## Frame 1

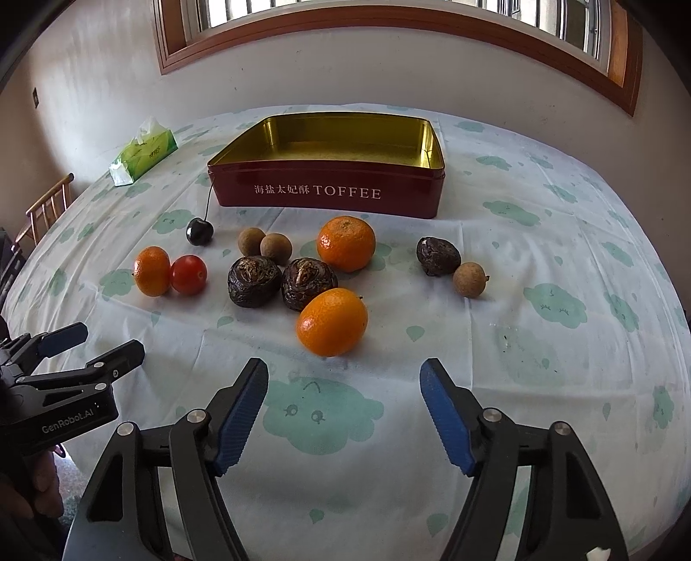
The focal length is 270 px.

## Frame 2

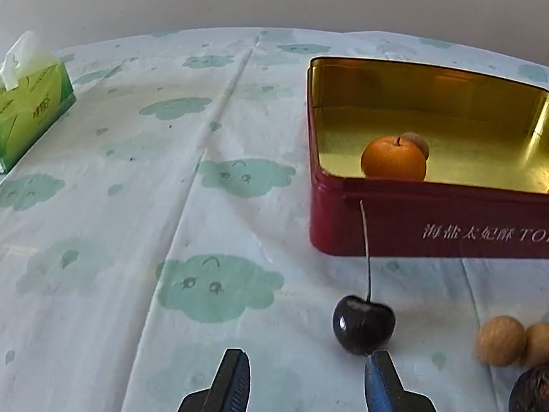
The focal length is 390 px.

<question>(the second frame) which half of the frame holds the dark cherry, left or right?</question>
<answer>Right</answer>
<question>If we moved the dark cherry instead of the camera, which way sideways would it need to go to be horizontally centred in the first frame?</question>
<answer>Right</answer>
